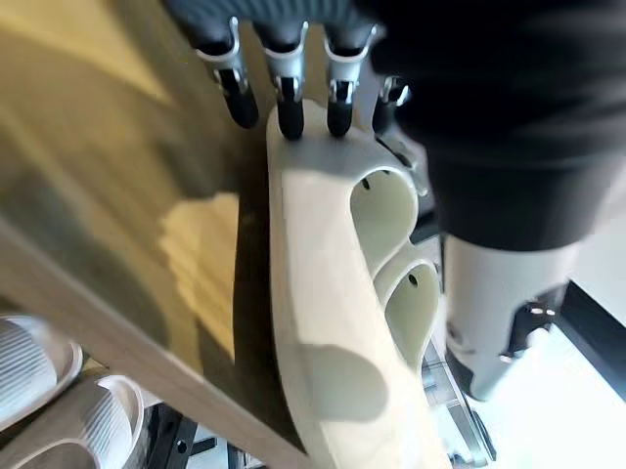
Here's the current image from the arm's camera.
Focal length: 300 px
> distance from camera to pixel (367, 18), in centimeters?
around 6.1 centimeters
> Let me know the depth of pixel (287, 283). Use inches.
around 4.2 inches
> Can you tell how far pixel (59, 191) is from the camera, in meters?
around 0.078 meters
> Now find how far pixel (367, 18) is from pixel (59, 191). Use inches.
around 3.3 inches
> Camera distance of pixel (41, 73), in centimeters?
around 8.9 centimeters
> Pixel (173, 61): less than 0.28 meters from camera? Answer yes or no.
yes
